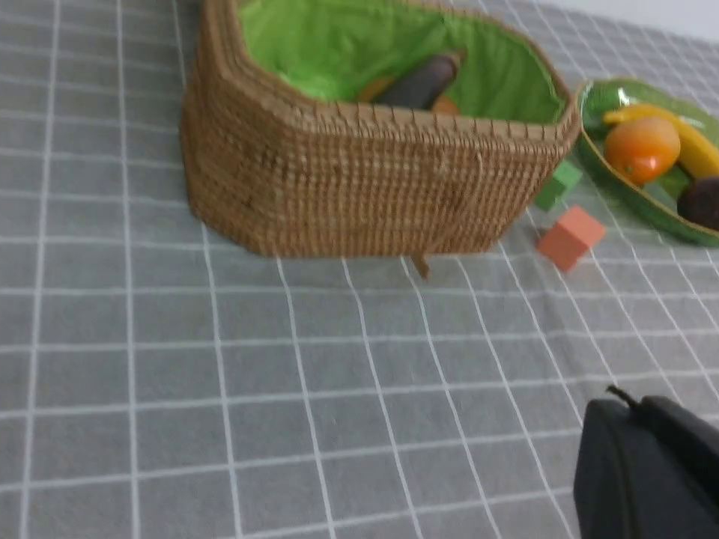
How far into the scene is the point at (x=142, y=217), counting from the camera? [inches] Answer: approx. 18.1 in
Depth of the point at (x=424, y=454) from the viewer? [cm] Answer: approx. 41.0 cm
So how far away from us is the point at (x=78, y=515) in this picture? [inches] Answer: approx. 12.5 in
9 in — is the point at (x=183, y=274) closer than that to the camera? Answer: nope
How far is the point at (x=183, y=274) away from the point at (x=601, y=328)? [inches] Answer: approx. 13.3 in
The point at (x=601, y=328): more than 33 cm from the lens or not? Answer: yep
